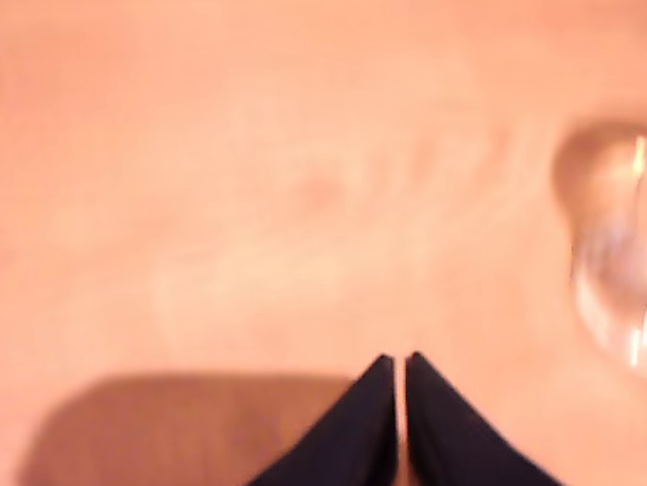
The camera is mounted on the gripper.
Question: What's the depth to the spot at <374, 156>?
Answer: approximately 248 mm

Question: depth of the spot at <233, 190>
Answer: approximately 239 mm

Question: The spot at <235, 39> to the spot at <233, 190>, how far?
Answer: approximately 66 mm

